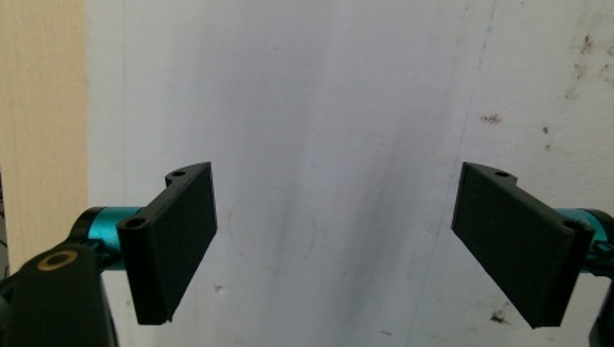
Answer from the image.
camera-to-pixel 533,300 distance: 7.2 cm
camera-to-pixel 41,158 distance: 22.1 cm
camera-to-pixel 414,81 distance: 14.6 cm
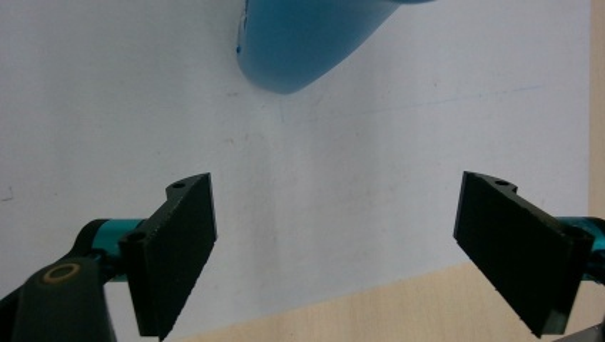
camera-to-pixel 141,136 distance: 17.2 cm
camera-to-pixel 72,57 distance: 16.1 cm
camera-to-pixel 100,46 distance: 16.3 cm
